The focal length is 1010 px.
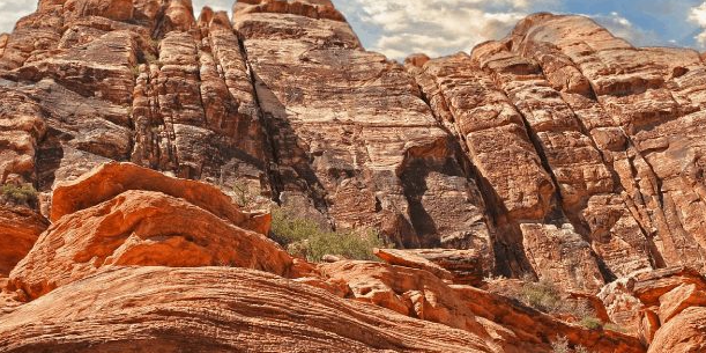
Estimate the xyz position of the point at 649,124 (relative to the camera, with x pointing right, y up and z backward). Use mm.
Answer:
(19260, 3358, -67642)

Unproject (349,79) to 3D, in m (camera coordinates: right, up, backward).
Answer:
(-0.25, 6.39, -67.13)

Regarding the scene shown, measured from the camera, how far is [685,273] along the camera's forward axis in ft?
126

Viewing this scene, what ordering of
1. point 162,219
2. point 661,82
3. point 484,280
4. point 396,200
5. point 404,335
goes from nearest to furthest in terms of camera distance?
point 404,335, point 162,219, point 484,280, point 396,200, point 661,82

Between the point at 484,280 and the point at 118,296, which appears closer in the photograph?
the point at 118,296

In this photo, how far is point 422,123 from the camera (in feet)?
210

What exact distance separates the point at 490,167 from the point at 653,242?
10.5m

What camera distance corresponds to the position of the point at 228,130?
58.1m

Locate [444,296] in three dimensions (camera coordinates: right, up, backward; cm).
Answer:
(257, -340, -2880)

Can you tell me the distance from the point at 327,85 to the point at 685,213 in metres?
23.3

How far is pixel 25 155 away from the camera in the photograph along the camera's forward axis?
4966cm

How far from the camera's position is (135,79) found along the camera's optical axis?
59.6m

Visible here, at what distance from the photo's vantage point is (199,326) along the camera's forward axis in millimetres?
15339

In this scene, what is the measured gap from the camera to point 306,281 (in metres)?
22.5

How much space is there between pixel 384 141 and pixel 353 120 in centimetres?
275

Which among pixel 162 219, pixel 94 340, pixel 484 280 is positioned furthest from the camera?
pixel 484 280

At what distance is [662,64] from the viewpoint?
73027mm

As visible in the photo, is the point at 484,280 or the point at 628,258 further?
the point at 628,258

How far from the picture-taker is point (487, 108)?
6748 centimetres

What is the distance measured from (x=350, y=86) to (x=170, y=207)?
4330 cm

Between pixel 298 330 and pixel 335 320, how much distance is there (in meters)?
1.04

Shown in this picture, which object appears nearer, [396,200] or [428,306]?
[428,306]

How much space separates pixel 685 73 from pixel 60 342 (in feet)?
213
